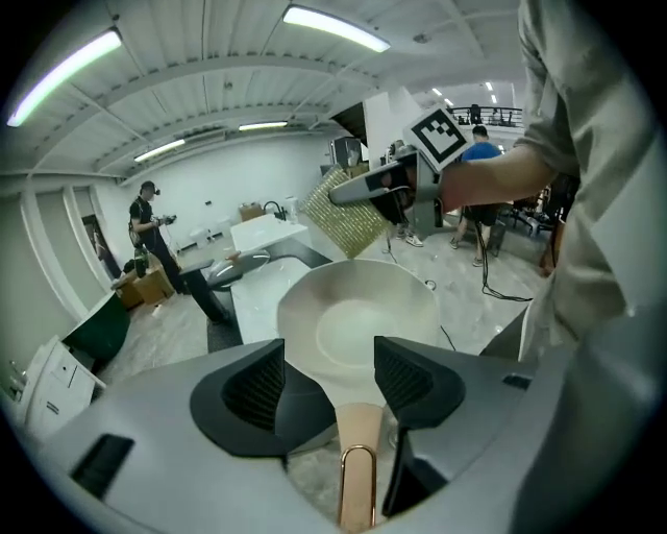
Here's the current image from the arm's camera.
Say which is nearer to the lens: the surface at x=274, y=148 or the surface at x=265, y=235. the surface at x=265, y=235
Say which is nearer to the lens: the surface at x=291, y=196 or the surface at x=355, y=223. the surface at x=355, y=223
Say which is nearer to the lens: the surface at x=391, y=256 or the surface at x=291, y=211. the surface at x=391, y=256
What's the z-distance of the surface at x=343, y=126 from the camera? 12.9 feet
